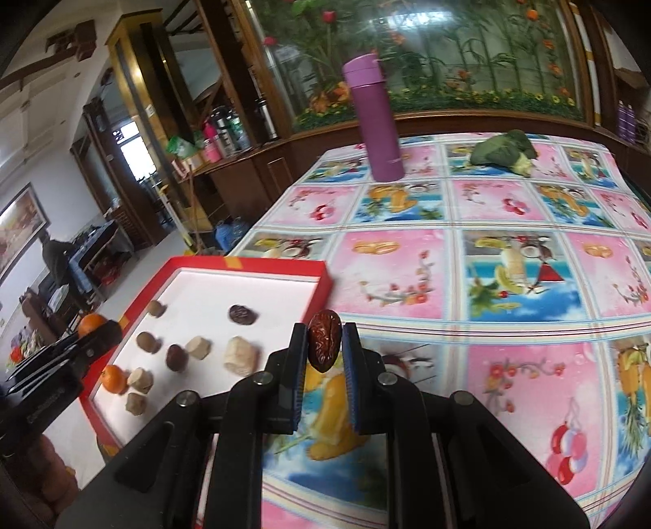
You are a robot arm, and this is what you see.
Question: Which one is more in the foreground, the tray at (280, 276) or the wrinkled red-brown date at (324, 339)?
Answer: The wrinkled red-brown date.

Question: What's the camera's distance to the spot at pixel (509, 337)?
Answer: 15.0 centimetres.

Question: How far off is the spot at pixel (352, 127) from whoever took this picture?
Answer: 116.3 centimetres.

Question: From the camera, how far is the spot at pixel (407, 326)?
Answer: 19.4 centimetres.

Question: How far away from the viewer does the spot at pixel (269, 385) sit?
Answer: 7.3 centimetres.

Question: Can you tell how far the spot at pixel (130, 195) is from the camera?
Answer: 268.3 centimetres.

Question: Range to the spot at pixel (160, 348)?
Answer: 23.7 centimetres.

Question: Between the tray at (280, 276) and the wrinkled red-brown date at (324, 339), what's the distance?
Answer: 16.6 centimetres.

